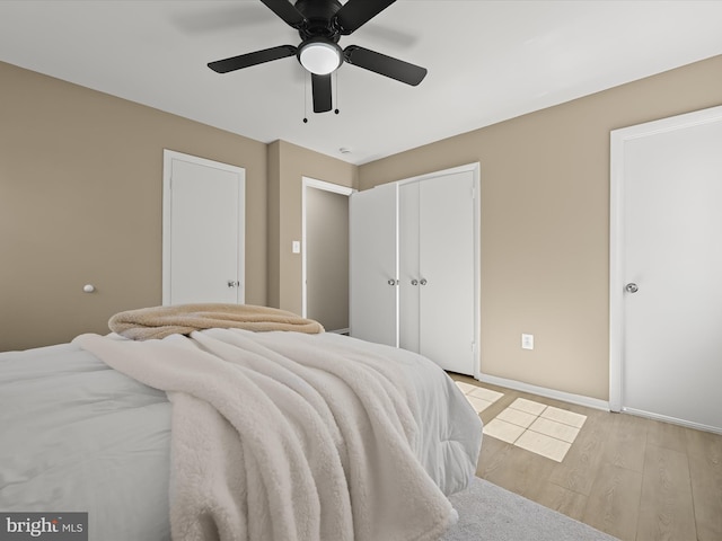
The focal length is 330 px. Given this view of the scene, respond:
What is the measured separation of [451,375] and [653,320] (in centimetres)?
171

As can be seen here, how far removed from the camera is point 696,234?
2.22 m

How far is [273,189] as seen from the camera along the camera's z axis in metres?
3.66

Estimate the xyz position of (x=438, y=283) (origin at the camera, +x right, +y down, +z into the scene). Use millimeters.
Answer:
(818, 137, 3527)

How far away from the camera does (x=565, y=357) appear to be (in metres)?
2.75

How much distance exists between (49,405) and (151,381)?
207mm

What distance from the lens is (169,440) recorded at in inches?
28.4

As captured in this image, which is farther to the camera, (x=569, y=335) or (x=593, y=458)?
(x=569, y=335)

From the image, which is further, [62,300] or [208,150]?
[208,150]

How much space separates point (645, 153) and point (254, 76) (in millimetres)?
2891

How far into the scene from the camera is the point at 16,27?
6.38ft

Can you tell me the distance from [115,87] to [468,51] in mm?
2618

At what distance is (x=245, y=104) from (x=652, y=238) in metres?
3.32

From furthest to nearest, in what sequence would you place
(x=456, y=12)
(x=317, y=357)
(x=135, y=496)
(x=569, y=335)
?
(x=569, y=335)
(x=456, y=12)
(x=317, y=357)
(x=135, y=496)

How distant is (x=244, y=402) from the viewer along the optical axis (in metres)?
0.77

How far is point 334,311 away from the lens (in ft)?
16.9

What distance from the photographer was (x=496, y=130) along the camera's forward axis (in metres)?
3.16

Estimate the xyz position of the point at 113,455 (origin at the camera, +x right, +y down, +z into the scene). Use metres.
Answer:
(-0.49, 0.37, 0.66)

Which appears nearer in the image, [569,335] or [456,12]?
[456,12]

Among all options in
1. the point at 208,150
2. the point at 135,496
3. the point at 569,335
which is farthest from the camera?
the point at 208,150

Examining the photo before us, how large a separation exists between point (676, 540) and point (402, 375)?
1.34m

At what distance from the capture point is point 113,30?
6.48 ft

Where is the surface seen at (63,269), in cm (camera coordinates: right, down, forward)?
(-219, 0, 246)
